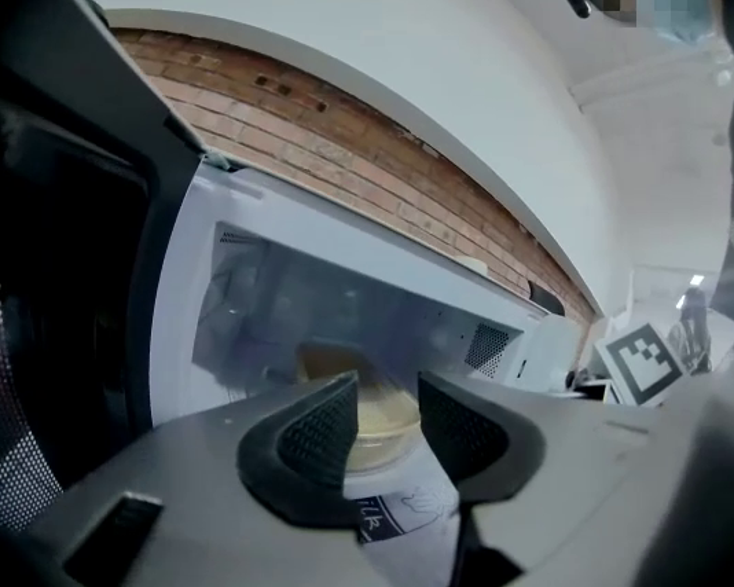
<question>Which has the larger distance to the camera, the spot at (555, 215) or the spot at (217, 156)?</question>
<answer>The spot at (555, 215)</answer>
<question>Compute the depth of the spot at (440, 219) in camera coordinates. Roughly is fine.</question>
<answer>64 cm</answer>
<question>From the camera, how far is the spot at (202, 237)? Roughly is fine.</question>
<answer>9 cm</answer>
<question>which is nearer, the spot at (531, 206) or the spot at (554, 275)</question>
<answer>The spot at (531, 206)</answer>
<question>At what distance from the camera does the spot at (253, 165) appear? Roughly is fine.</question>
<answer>8 cm</answer>
